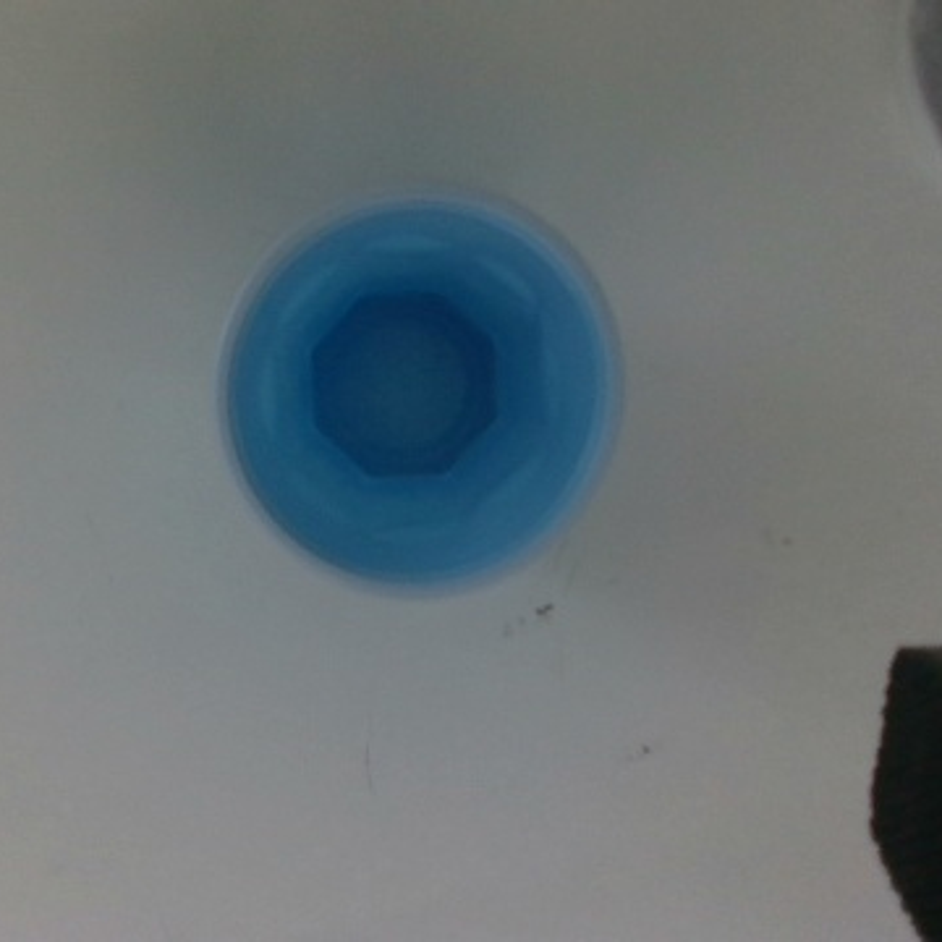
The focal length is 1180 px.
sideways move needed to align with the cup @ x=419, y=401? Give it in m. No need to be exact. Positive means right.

+0.01

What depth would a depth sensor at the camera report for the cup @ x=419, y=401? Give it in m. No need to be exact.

0.28

